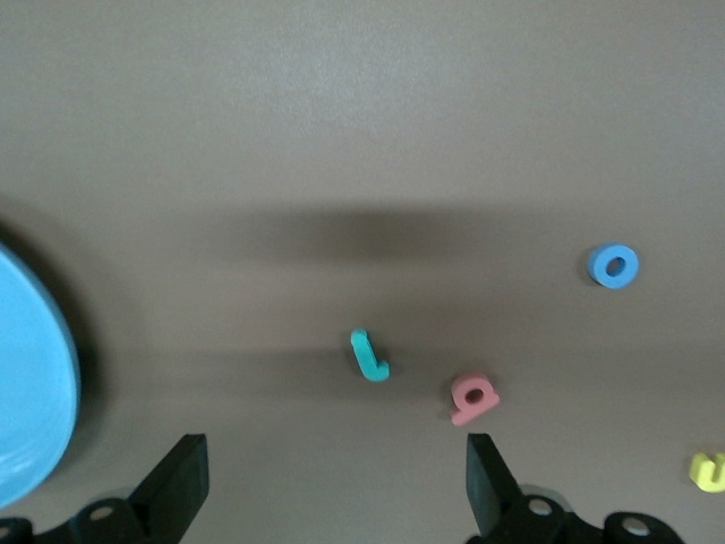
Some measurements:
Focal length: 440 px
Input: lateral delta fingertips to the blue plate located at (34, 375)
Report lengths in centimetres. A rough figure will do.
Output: 18 cm left
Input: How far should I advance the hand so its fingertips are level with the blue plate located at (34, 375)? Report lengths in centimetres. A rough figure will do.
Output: 9 cm
